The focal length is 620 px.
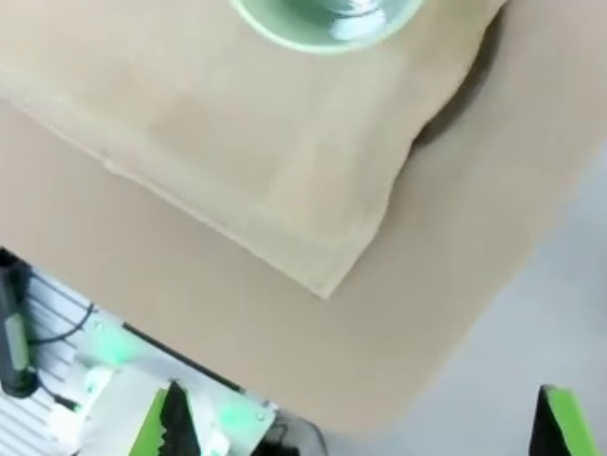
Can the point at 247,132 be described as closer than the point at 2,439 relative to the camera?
Yes

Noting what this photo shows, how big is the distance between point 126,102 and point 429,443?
4.457 ft

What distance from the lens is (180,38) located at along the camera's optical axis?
0.414m

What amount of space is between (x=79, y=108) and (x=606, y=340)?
4.365 feet

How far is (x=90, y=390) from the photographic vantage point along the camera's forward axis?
692mm

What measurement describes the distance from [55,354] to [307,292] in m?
0.405

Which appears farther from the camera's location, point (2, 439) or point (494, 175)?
point (2, 439)

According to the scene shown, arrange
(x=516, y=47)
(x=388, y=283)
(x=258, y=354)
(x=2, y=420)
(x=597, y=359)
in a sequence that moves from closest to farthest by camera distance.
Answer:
(x=516, y=47) < (x=388, y=283) < (x=258, y=354) < (x=2, y=420) < (x=597, y=359)

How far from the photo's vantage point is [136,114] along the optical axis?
16.66 inches

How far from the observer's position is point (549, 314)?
1.354 meters

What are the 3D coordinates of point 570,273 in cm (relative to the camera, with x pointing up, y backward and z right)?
(-10.1, -131.3, 60.0)

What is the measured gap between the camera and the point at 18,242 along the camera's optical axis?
50.1 cm

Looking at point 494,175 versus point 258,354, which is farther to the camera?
point 258,354

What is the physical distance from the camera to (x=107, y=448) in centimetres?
55.9

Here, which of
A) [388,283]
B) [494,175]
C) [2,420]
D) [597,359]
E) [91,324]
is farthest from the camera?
[597,359]

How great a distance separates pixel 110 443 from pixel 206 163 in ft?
1.033

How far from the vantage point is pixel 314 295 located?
18.66 inches

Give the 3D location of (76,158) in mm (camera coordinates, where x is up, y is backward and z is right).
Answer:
(55, -466, -179)

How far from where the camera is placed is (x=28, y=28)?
1.354 ft

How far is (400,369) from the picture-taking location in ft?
1.586

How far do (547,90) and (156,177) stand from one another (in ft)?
0.938

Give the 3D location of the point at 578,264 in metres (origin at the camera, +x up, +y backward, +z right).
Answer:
(-0.081, -1.304, 0.617)

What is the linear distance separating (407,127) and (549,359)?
118.5cm
